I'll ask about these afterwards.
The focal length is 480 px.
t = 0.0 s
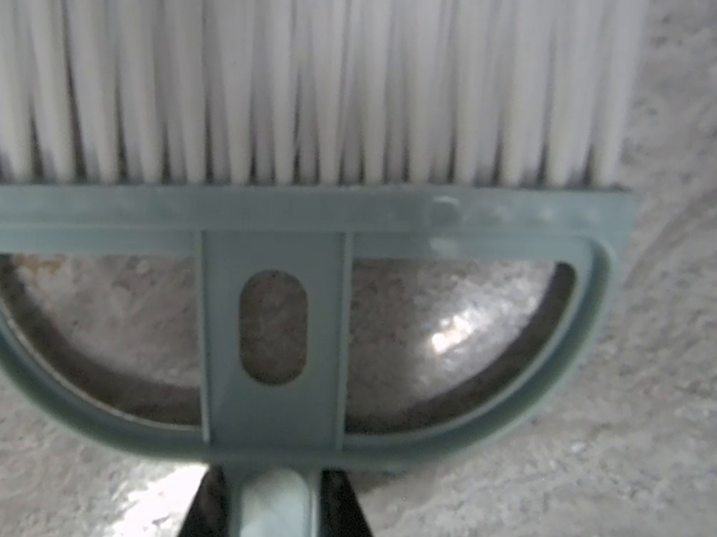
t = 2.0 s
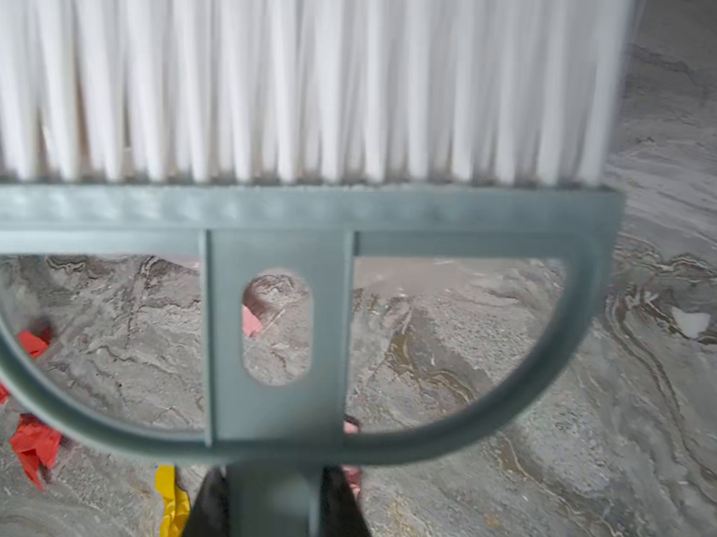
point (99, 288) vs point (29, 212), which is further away That would be point (99, 288).
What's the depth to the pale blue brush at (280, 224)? Approximately 0.074 meters.
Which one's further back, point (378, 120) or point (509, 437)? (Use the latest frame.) Point (509, 437).
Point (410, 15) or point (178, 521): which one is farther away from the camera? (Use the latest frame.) Probably point (178, 521).
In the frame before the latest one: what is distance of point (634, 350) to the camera About 0.086 meters from the camera.
